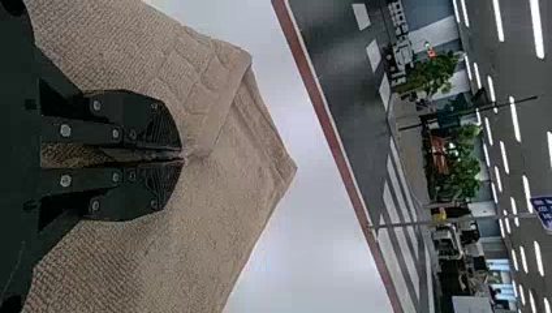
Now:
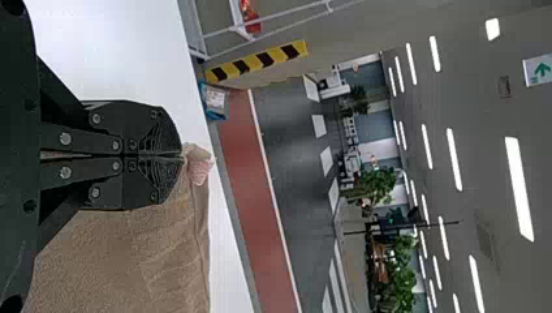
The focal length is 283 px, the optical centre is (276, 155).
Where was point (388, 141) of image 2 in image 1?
[445, 21]
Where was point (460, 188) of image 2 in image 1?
[541, 55]
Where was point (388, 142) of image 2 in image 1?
[445, 23]
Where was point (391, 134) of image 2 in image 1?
[448, 12]
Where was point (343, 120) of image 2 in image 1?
[388, 7]
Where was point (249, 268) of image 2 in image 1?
hidden
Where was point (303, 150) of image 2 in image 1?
[347, 48]
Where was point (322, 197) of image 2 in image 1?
[373, 98]
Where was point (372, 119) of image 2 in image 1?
out of view
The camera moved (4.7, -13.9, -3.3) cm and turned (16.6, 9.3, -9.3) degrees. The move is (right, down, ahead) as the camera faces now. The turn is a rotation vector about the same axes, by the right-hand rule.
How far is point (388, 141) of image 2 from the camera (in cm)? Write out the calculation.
Match in image 1: (445, 21)
Lens distortion: small
Corrected for the turn = (445, 21) rotated by (-16.6, -9.3, 9.3) degrees = (389, 138)
Disparity in y = 138 - 141 = -3 px, too small to triangulate
Depth by eye ≈ 927.9 cm
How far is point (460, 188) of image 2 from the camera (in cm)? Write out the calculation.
Match in image 1: (541, 55)
Lens distortion: small
Corrected for the turn = (541, 55) rotated by (-16.6, -9.3, 9.3) degrees = (463, 181)
Disparity in y = 181 - 188 = -7 px, too small to triangulate
Depth by eye ≈ 555.0 cm
